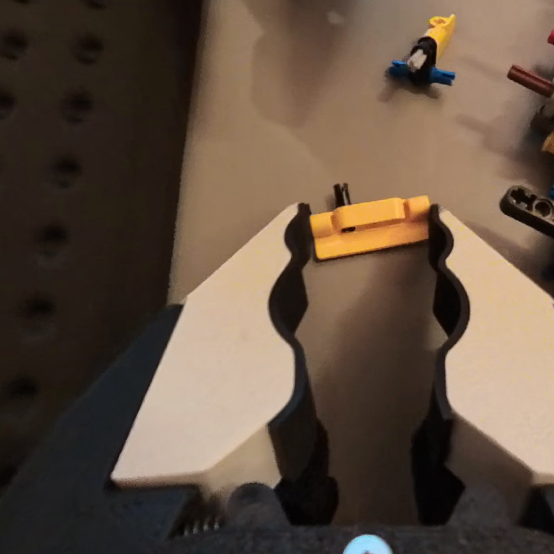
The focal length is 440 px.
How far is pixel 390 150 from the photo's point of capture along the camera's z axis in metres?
0.153

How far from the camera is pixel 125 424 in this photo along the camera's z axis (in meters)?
0.077

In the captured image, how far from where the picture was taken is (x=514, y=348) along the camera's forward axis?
7.5 centimetres

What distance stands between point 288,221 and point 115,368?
0.056 meters

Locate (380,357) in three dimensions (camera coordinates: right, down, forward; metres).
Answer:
(0.034, 0.026, 0.139)

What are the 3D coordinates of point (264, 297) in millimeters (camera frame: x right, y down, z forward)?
(-1, 4, 99)

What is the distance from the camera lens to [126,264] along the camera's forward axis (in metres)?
0.146

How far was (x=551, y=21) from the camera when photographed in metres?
0.152

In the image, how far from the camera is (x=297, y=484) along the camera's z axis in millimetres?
135

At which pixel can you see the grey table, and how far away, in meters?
[304, 102], 0.163 meters

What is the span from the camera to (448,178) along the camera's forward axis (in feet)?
0.483

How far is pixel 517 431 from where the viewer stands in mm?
62
